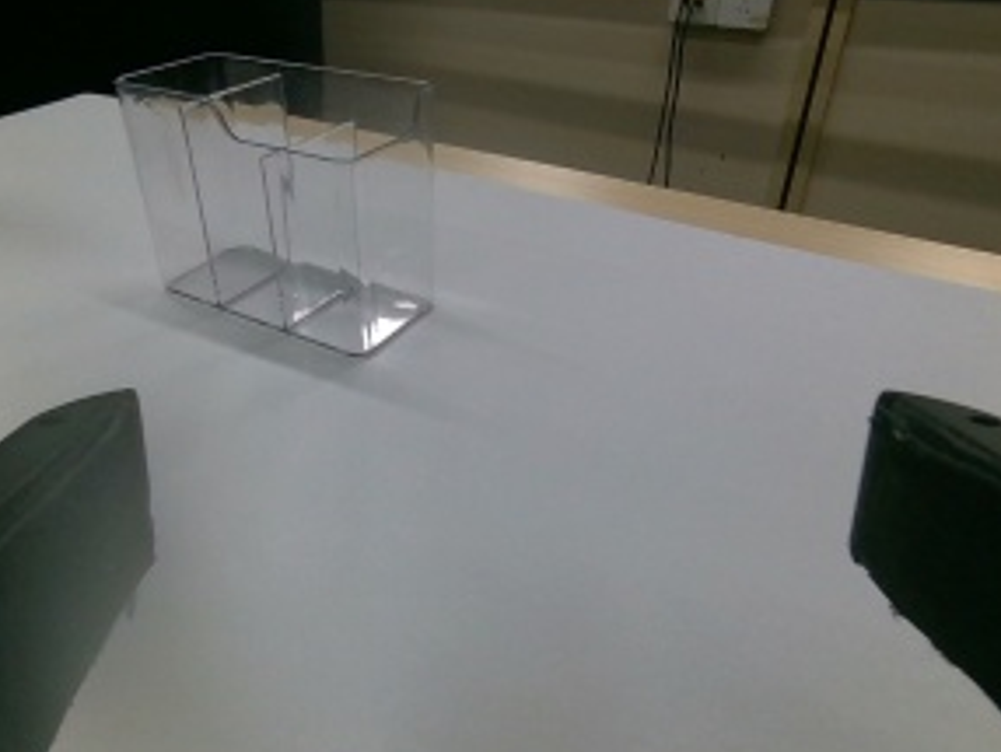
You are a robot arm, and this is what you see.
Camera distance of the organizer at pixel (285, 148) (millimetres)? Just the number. 281
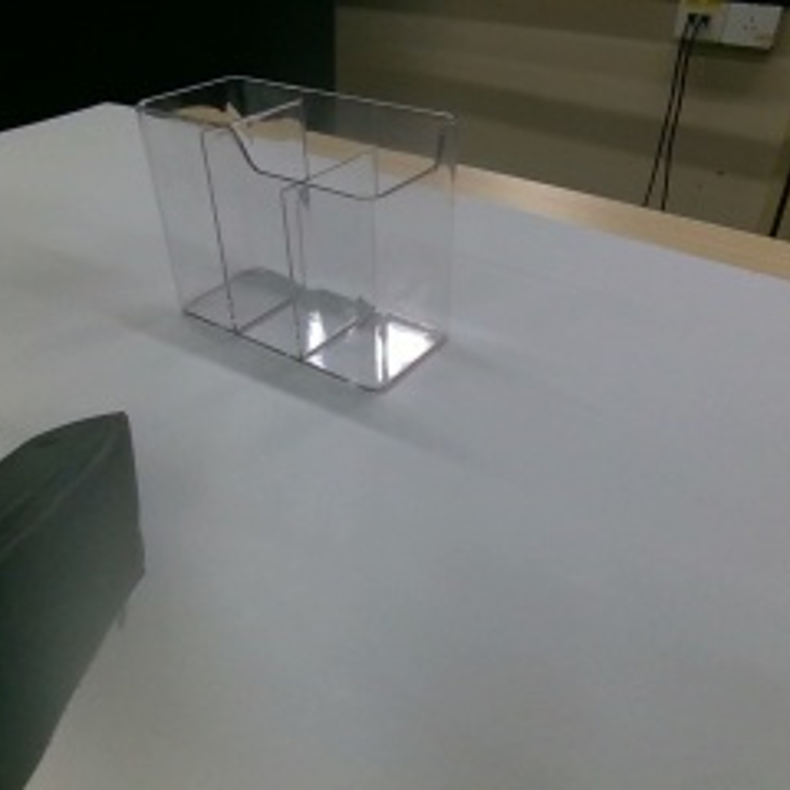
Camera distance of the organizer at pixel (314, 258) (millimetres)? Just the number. 277
